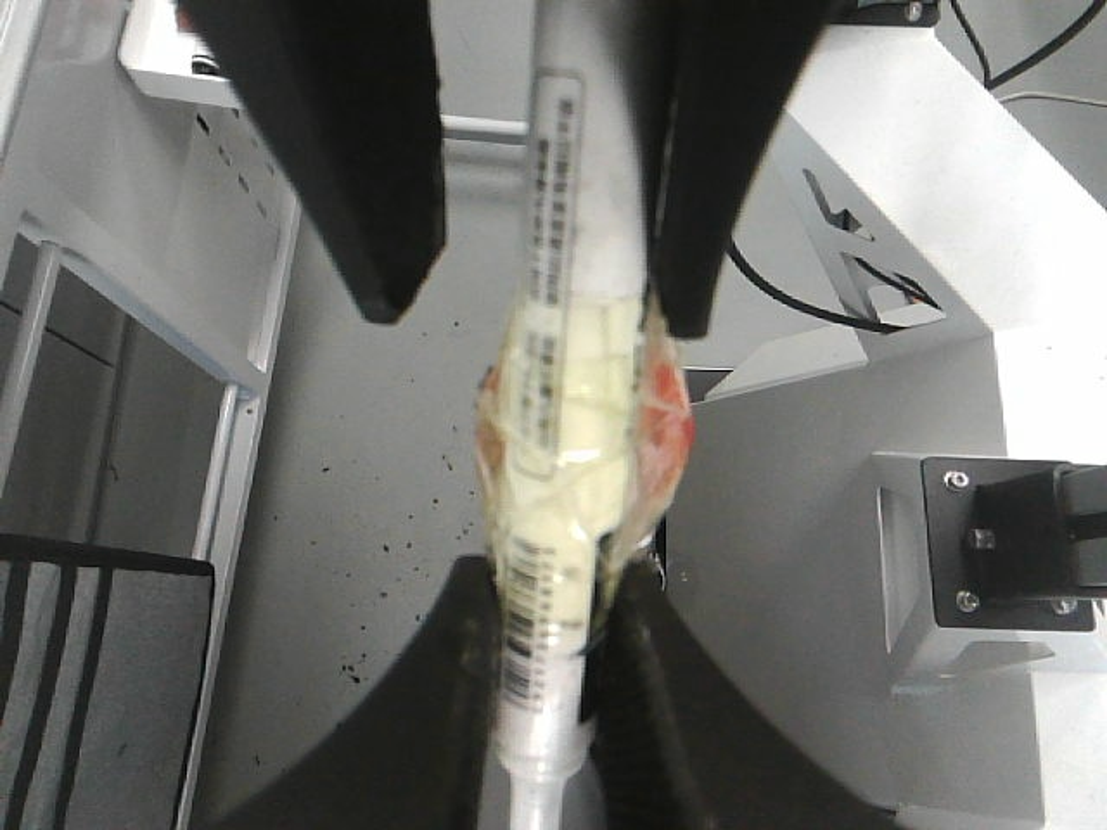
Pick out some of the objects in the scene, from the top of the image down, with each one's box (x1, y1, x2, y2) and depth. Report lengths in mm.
gray metal frame: [668, 28, 1107, 830]; 625 mm
black metal block: [922, 456, 1095, 631]; 331 mm

